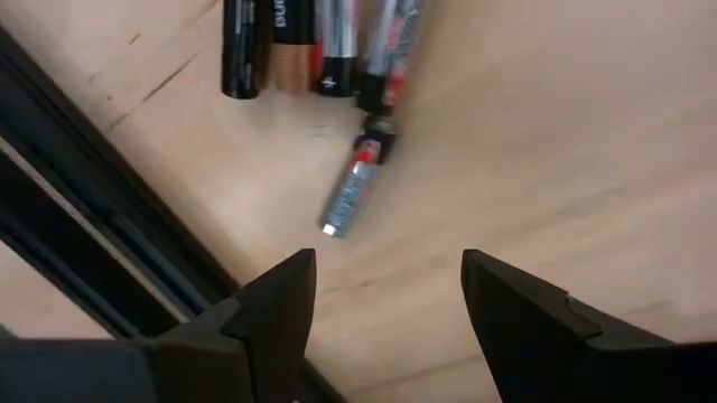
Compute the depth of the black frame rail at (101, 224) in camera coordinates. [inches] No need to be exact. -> approximately 6 inches
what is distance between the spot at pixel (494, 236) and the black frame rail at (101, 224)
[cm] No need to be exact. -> approximately 17 centimetres
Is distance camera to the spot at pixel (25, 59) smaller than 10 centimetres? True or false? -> false
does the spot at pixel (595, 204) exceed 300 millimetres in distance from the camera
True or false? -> false
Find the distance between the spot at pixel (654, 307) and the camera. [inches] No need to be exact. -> approximately 6 inches
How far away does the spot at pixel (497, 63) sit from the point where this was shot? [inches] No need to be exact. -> approximately 4 inches
